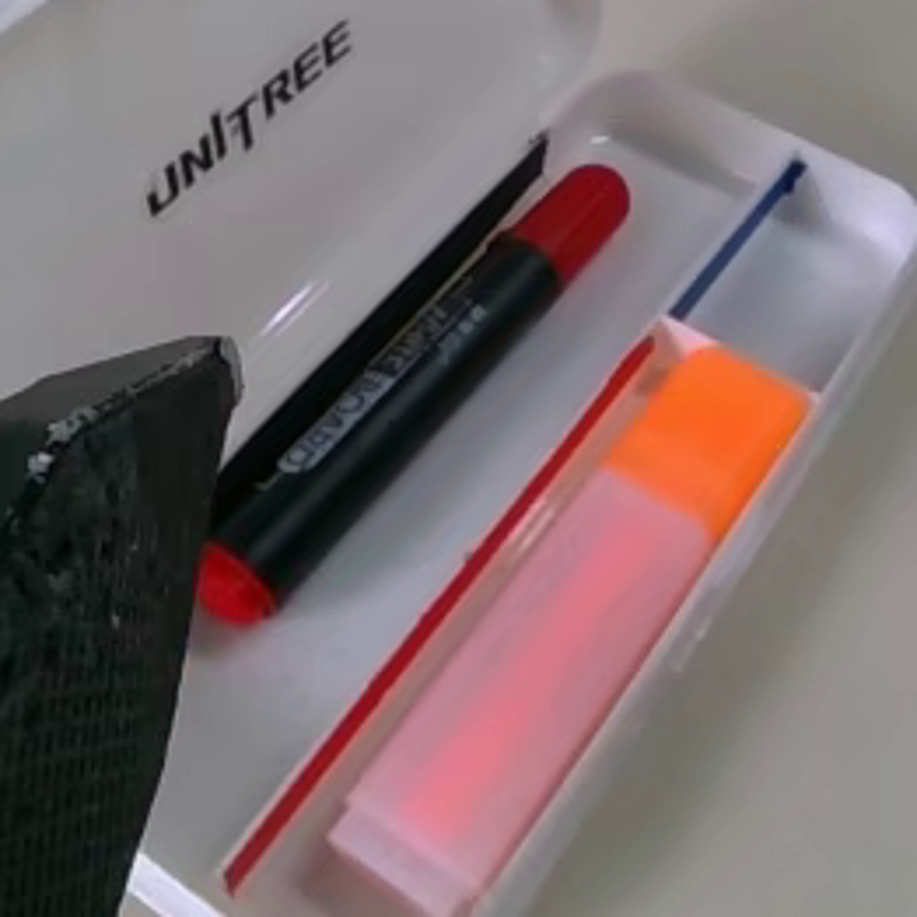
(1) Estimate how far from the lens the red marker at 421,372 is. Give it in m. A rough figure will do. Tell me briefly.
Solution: From where the picture was taken, the red marker at 421,372 is about 0.26 m away.
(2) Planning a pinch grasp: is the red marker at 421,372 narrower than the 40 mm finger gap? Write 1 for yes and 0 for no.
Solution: 1
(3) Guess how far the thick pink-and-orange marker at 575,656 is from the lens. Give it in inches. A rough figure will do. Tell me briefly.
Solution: The depth of the thick pink-and-orange marker at 575,656 is 9 in.
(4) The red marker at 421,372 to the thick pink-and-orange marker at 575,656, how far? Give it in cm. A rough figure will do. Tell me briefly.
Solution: From the red marker at 421,372 to the thick pink-and-orange marker at 575,656 it is 6 cm.
